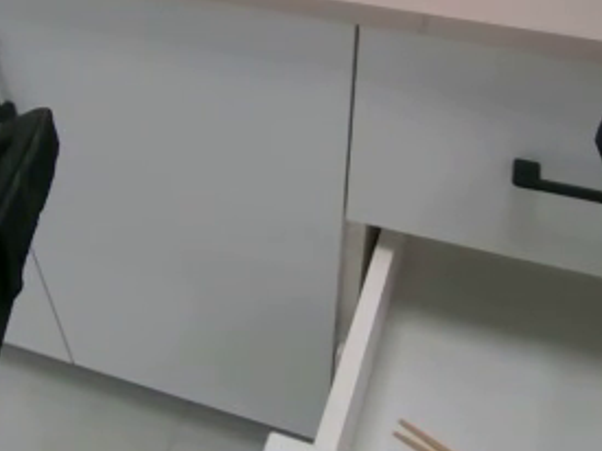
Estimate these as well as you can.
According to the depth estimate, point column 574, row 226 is 58.8 cm from the camera.
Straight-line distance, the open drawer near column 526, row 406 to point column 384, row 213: 25.7 cm.
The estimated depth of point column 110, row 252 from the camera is 78.7 cm.
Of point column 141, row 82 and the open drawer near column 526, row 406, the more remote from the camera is the open drawer near column 526, row 406.
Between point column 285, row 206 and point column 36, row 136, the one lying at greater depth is point column 285, row 206.
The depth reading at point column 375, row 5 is 48.2 cm.
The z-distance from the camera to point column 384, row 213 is 63.5 cm.
